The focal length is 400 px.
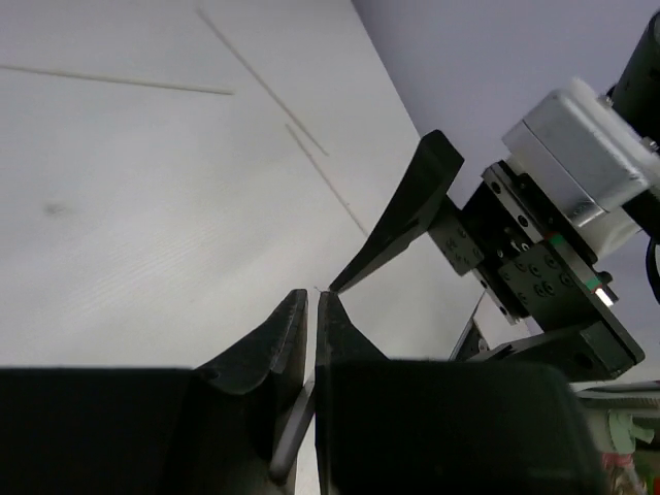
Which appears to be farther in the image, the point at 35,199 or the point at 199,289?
the point at 199,289

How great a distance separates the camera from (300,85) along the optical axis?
1.854ft

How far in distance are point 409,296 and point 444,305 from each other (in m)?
0.10

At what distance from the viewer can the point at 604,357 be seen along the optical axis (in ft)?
0.52

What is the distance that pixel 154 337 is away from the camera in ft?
1.13

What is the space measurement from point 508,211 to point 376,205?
42.9 centimetres

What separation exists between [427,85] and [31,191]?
0.64 metres

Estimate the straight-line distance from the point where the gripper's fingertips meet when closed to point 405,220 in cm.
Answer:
9.1

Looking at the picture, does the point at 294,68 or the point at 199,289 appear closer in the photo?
the point at 199,289

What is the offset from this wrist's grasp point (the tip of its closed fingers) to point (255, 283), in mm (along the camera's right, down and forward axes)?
(-70, 14, 281)

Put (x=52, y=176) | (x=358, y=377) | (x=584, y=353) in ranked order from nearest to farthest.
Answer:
(x=358, y=377) → (x=584, y=353) → (x=52, y=176)

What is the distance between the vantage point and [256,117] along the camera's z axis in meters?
0.49

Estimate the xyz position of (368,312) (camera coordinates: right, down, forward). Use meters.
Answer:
(0.058, 0.079, 0.544)

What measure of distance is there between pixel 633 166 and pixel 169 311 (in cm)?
34.3

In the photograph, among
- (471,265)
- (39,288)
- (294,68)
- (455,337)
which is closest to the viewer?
(471,265)

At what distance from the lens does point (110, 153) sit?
0.36 meters

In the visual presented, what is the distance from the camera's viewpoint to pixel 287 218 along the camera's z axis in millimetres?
486

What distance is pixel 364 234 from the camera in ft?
1.91

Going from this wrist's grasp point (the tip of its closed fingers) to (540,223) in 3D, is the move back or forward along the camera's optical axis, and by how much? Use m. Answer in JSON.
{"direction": "forward", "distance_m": 0.031}

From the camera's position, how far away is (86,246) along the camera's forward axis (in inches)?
12.79

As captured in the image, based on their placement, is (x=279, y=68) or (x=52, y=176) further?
(x=279, y=68)

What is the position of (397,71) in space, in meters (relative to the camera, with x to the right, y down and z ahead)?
(0.134, -0.340, 0.746)

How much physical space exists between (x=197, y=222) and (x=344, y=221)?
22.0 cm

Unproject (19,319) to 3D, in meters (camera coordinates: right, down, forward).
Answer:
(-0.218, 0.046, 0.283)

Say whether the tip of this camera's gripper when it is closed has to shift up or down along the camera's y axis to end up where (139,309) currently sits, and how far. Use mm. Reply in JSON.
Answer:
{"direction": "down", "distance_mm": 31}

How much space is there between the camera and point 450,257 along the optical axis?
0.857 ft

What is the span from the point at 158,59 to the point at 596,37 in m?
0.59
